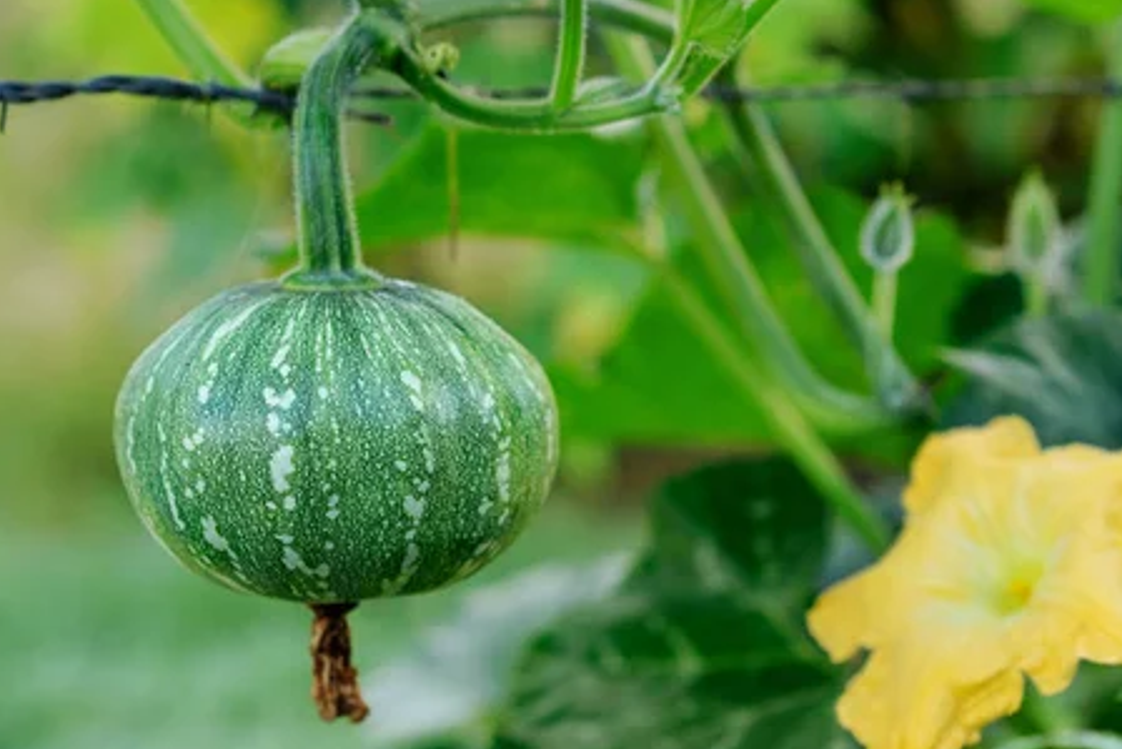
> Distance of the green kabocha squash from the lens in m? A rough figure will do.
0.68 m
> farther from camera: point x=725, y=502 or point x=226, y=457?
point x=725, y=502
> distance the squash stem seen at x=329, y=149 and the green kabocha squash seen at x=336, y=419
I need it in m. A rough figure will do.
0.07 m
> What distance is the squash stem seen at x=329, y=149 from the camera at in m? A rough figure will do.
0.70 m
